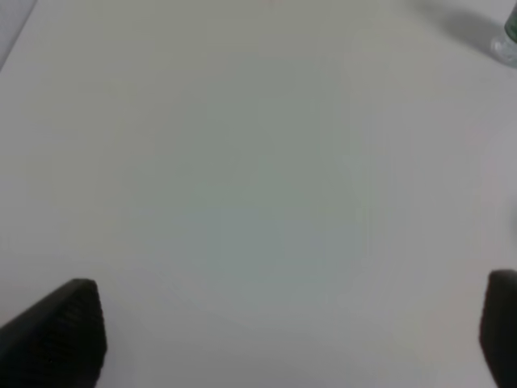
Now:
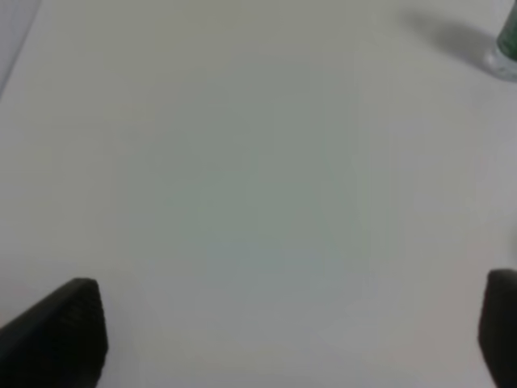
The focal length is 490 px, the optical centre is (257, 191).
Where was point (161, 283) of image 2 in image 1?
[164, 239]
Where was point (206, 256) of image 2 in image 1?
[210, 216]
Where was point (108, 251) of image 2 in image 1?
[113, 206]
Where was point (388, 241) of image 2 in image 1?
[391, 211]
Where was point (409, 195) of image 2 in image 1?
[413, 169]
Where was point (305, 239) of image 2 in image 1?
[309, 205]
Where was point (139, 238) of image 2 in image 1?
[144, 196]
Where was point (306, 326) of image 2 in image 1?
[307, 286]
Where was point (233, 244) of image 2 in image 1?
[237, 206]
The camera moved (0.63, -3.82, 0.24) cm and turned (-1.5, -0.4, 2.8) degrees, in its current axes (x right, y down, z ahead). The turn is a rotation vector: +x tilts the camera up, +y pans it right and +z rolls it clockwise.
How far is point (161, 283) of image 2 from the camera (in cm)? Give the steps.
Same point in image 1: (164, 239)
Lens distortion: small
With the camera's turn undone = (164, 239) rotated by (1.5, 0.4, -2.8) degrees = (170, 230)
Parallax in y = 230 - 283 = -53 px
Pixels from centre = 230 - 191 = 39 px
Depth = (focal length * move down - pixels from centre * move ahead) / parallax = (490 * (-3.82) - 39 * 0.24) / (-53) = (-1871.8 - 9.36) / (-53) = -1881.16 / (-53) = 35.5 cm
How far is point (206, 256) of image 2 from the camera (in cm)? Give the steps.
Same point in image 1: (210, 216)
Lens distortion: small
With the camera's turn undone = (210, 216) rotated by (1.5, 0.4, -2.8) degrees = (214, 205)
Parallax in y = 205 - 256 = -51 px
Pixels from centre = 205 - 191 = 14 px
Depth = (focal length * move down - pixels from centre * move ahead) / parallax = (490 * (-3.82) - 14 * 0.24) / (-51) = (-1871.8 - 3.36) / (-51) = -1875.16 / (-51) = 36.8 cm
